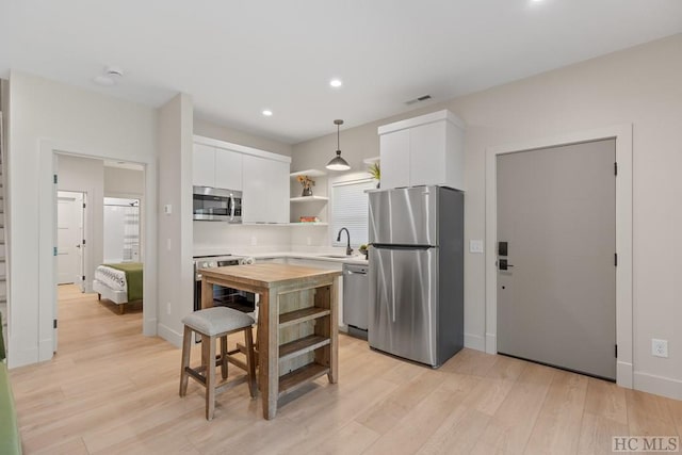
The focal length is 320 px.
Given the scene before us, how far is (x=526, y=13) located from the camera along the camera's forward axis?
2201mm

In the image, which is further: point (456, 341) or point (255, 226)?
point (255, 226)

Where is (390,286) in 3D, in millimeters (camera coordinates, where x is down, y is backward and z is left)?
(596, -3293, -504)

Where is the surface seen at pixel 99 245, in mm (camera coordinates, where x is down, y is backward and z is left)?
(388, -6930, 5166)

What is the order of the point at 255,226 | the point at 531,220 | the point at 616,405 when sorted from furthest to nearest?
the point at 255,226 > the point at 531,220 > the point at 616,405

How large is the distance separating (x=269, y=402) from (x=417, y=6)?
2.82m

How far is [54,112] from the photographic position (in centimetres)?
324

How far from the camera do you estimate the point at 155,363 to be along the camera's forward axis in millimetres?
3104

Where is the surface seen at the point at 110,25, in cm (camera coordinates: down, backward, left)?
(-147, -235, 167)

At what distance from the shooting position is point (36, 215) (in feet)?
10.2

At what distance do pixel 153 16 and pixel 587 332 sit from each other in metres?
4.22

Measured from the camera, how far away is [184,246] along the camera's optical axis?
11.5ft

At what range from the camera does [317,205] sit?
520 cm

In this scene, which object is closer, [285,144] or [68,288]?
[285,144]

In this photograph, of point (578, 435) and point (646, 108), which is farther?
point (646, 108)

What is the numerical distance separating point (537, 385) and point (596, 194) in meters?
1.68

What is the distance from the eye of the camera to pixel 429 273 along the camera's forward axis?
9.88 ft

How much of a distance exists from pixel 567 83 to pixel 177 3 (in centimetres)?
321

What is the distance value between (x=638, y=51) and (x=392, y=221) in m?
2.40

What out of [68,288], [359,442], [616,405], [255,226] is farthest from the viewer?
[68,288]

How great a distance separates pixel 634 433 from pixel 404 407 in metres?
1.42

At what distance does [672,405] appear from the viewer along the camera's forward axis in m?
2.35

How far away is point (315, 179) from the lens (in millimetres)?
5230
